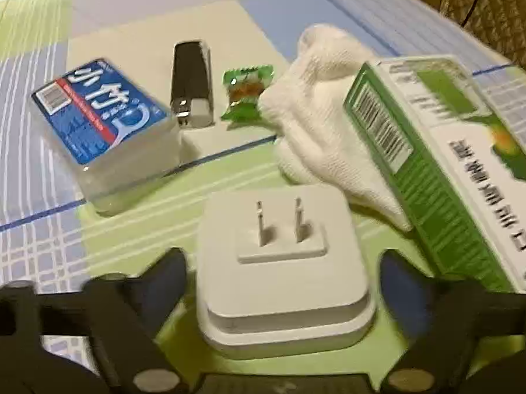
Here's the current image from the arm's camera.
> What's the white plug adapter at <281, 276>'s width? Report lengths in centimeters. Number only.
5.8
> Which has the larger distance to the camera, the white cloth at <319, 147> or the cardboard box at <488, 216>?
white cloth
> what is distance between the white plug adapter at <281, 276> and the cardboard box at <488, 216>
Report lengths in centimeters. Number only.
7.5
